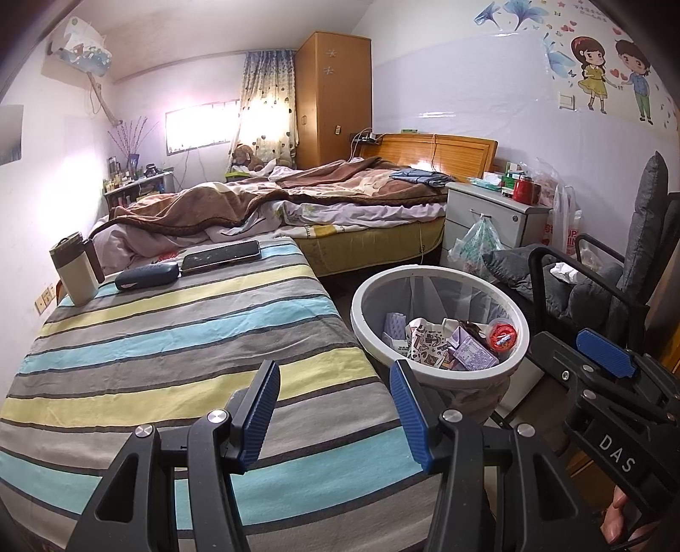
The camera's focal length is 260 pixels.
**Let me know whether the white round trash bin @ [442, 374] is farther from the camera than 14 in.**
No.

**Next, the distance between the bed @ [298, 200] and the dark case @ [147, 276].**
29.0 in.

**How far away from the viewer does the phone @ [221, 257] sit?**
17.8 in.

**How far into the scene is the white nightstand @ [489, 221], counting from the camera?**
32.1 in.

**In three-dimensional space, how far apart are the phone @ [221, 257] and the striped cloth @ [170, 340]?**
8.7 in.

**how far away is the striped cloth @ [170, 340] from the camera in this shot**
10.8 in.

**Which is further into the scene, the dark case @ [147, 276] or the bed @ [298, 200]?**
The bed.

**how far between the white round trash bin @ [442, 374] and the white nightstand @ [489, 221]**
32.6 in.

